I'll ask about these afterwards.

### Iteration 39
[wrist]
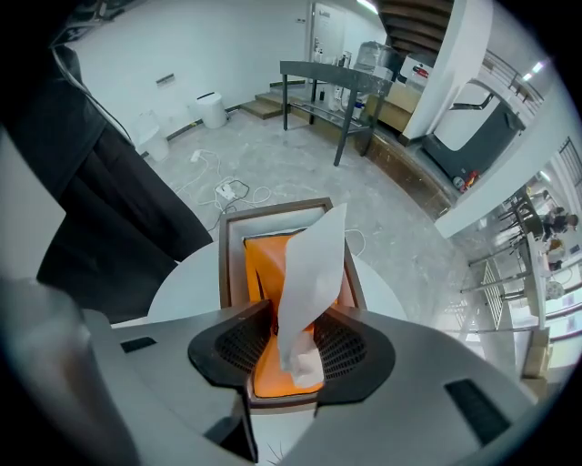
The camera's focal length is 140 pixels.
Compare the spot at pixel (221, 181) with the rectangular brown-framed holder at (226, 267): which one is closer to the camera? The rectangular brown-framed holder at (226, 267).

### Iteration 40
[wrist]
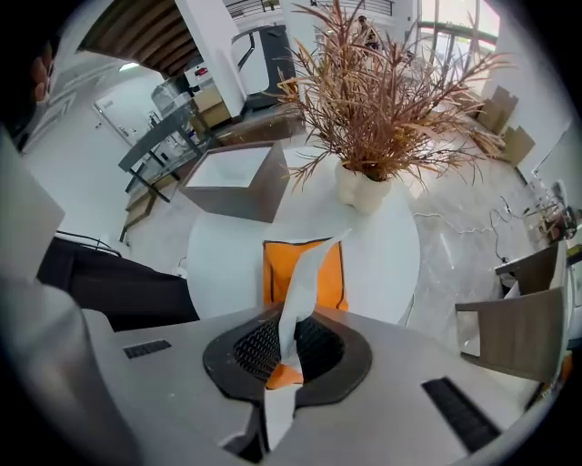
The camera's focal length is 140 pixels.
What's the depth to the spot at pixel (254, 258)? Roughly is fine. Approx. 24 centimetres.
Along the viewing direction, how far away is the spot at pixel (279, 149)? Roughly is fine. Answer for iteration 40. Approx. 23 centimetres.
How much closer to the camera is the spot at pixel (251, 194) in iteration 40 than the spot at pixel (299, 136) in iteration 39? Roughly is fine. 132 centimetres.
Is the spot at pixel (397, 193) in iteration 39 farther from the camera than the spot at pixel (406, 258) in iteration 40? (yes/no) Yes.
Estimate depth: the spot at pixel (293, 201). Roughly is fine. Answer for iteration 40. Approx. 27 centimetres.
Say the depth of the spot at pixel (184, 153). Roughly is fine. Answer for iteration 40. Approx. 131 centimetres.
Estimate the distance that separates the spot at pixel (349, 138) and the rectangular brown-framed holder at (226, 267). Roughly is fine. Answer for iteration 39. Approx. 194 centimetres.
